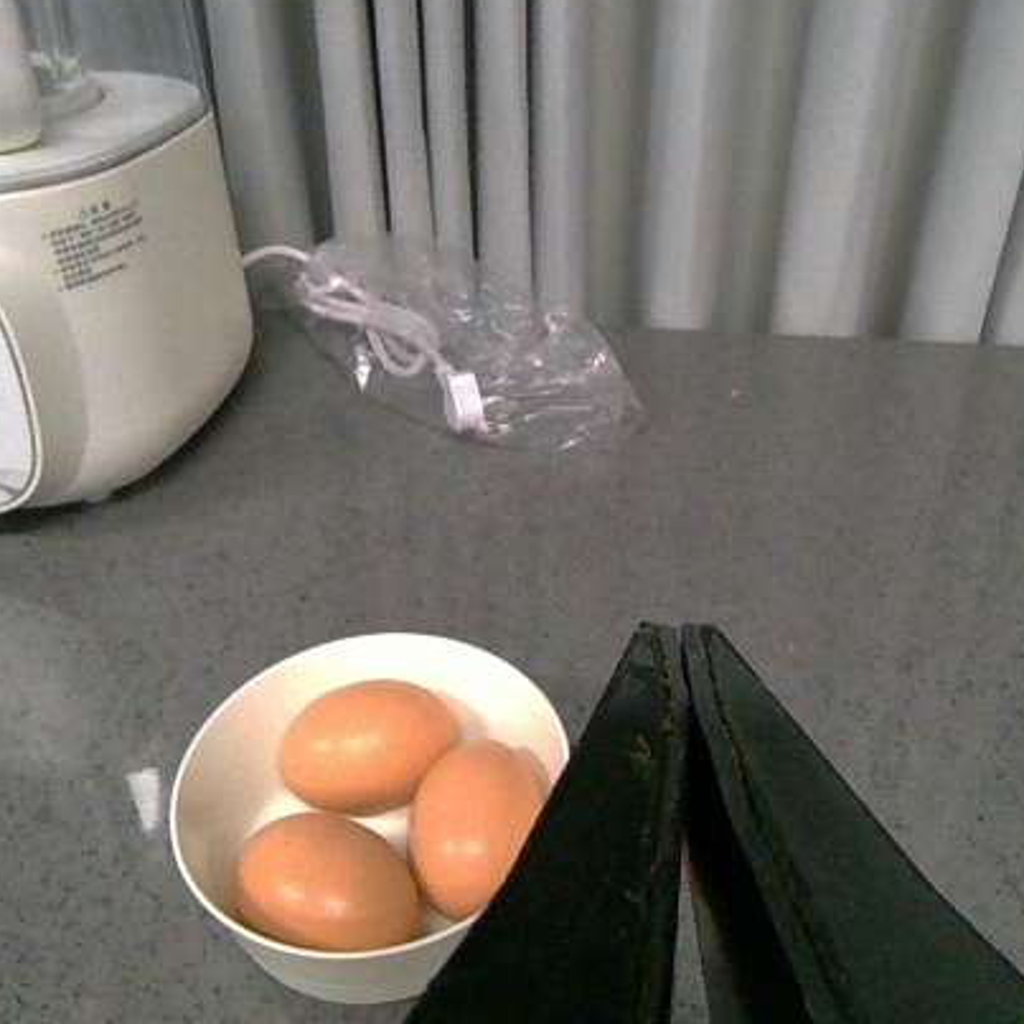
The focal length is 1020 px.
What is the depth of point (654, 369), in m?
0.643
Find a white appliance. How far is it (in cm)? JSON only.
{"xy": [1, 293], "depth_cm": 40.3}
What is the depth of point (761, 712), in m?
0.083
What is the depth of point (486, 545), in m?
0.481
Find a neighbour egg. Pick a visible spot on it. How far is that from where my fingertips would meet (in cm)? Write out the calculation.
Where the fingertips would meet: at (650, 653), depth ≈ 10.0 cm
Neighbour egg: at (323, 885), depth ≈ 27.9 cm
Ahead = object depth - fingertip depth = 27.9 - 10.0 = 17.9 cm
Right of the fingertips ≈ -7.6 cm
Down from the fingertips ≈ 10.5 cm
Straight-line distance = √(ahead² + right² + down²) = √(17.9² + (-7.6)² + 10.5²) = 22.1 cm
